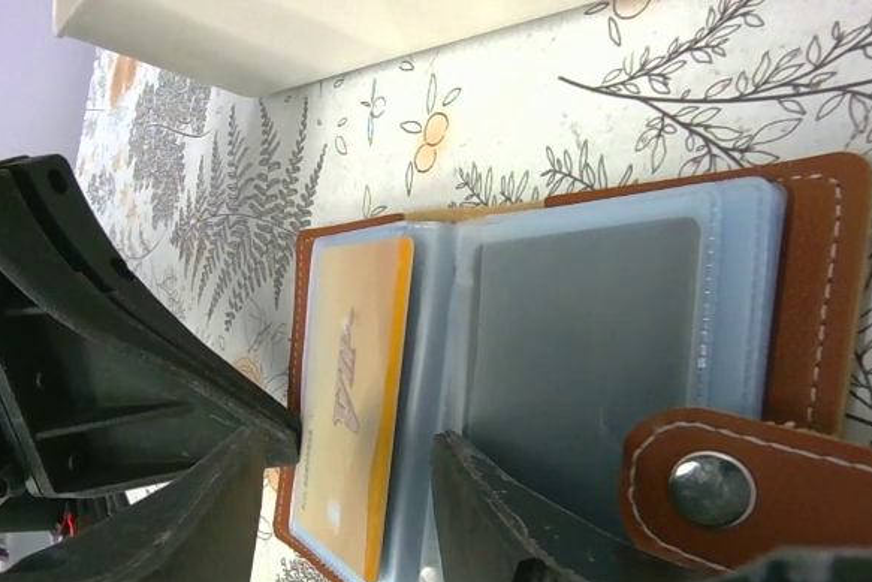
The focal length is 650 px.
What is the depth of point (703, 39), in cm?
11.4
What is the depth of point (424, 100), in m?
0.18
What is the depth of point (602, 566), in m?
0.07
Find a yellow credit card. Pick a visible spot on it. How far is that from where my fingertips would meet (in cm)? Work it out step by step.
Where the fingertips would meet: pixel (346, 446), depth: about 14.9 cm
Yellow credit card: pixel (359, 273), depth: about 17.3 cm
Ahead = object depth - fingertip depth = 17.3 - 14.9 = 2.4 cm
Right of the fingertips: about 0.3 cm
Down from the fingertips: about -4.3 cm
Straight-line distance = sqrt(ahead^2 + right^2 + down^2) = sqrt(2.4^2 + 0.3^2 + (-4.3)^2) = 4.9 cm
